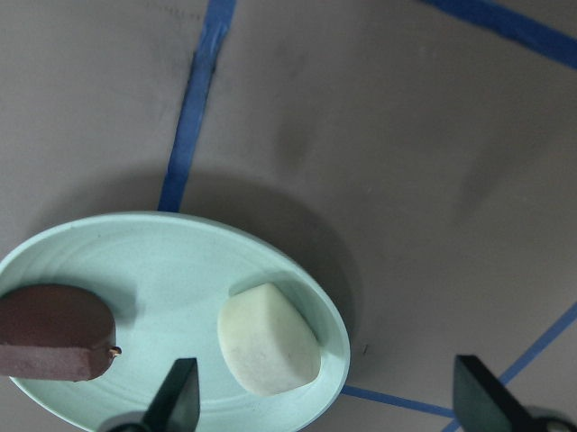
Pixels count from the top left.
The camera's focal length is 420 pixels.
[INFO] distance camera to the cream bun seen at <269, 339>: 21.3 centimeters
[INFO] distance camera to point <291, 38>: 16.6 centimeters
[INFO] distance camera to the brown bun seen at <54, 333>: 20.3 centimeters
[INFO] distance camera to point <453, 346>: 26.6 centimeters
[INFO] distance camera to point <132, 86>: 17.7 centimeters
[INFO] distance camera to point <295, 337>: 21.9 centimeters
